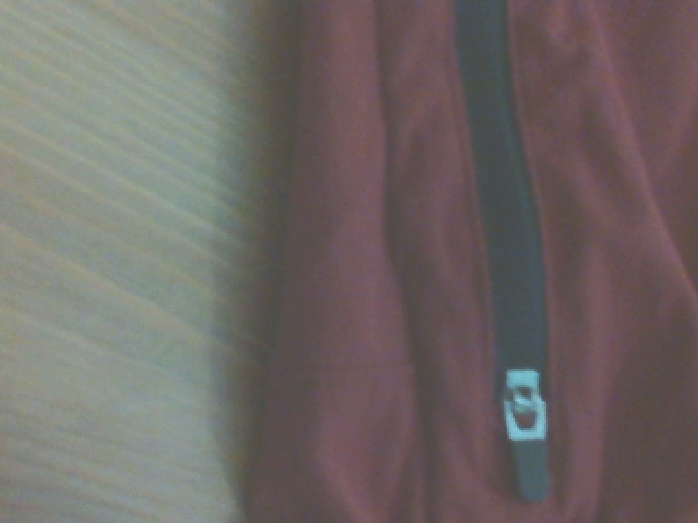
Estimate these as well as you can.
**Question:** Tell me the distance from the camera to the dark zipper at pixel (496, 177). I need it in cm. Digits only.
**Answer:** 20

**Question:** How far is point (628, 191) from me, looking through this camera? I need it in cm. Digits only.
**Answer:** 21

**Question:** Would point (230, 37) be more than 30 cm from the camera in this shot?
**Answer:** no

**Question:** Looking at this photo, what's the depth of point (638, 35)? I need it in cm. Digits only.
**Answer:** 23

**Question:** depth of point (584, 207)
I need it in cm. Digits only.
**Answer:** 20

**Question:** I'd like to know the distance between point (385, 370) and point (628, 191). I need it in cm. Digits only.
**Answer:** 6

**Question:** need distance point (584, 207) to point (224, 372)
I need it in cm. Digits only.
**Answer:** 7

